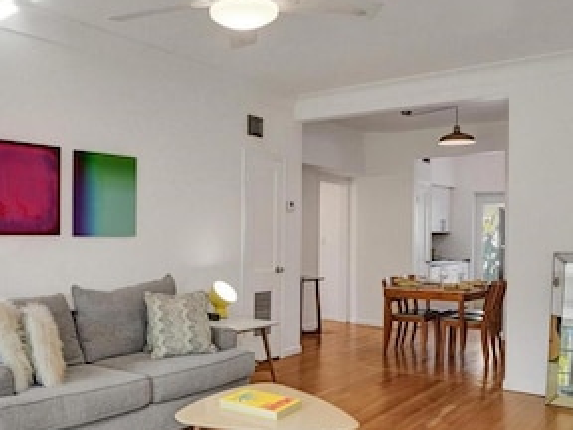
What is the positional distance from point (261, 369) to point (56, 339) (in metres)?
2.91

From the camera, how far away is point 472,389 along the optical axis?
555cm

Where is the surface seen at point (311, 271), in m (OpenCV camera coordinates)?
(0.29, 0.80, 8.59)

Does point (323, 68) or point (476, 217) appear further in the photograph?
point (476, 217)

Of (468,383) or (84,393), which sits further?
(468,383)

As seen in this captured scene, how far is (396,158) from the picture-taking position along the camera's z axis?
30.0 feet

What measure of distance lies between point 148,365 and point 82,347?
0.46 metres

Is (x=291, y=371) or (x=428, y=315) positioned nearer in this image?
(x=291, y=371)

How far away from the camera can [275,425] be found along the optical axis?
2.83 meters

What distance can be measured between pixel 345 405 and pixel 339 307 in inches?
185

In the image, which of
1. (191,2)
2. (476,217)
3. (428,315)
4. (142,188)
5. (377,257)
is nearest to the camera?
(191,2)

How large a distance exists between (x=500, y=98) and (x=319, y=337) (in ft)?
11.8

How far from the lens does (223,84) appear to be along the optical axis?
5663mm

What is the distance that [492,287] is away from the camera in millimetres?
6529

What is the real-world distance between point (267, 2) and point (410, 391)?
3.65 m

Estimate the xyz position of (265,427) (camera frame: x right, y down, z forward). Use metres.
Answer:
(-0.11, 0.98, 2.81)

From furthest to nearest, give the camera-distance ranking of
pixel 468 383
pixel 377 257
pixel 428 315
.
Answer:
pixel 377 257 > pixel 428 315 > pixel 468 383

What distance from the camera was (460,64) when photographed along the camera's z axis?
18.5 ft

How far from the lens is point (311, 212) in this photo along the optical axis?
8634 mm

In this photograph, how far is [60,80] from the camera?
4.17 metres

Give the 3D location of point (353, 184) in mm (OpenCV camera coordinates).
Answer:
(932, -449, 9496)

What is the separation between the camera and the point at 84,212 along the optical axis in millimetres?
4287

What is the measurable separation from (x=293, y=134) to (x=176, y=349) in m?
3.26
